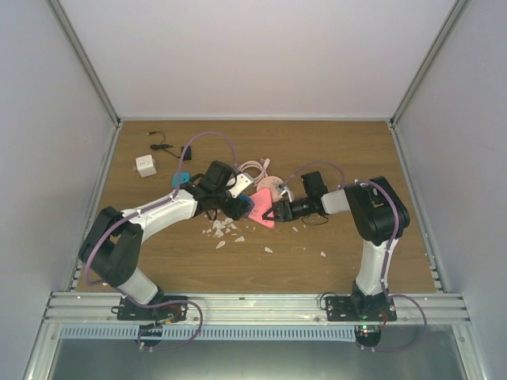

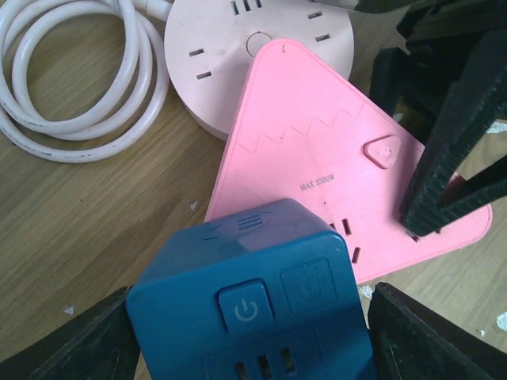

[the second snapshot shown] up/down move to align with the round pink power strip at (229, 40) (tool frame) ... Up 0.07 m.
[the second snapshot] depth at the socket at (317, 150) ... 0.13 m.
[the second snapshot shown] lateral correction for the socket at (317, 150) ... Right.
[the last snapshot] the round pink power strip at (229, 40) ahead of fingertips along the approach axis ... 0.11 m.
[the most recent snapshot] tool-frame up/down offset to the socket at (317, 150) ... Up 0.03 m.
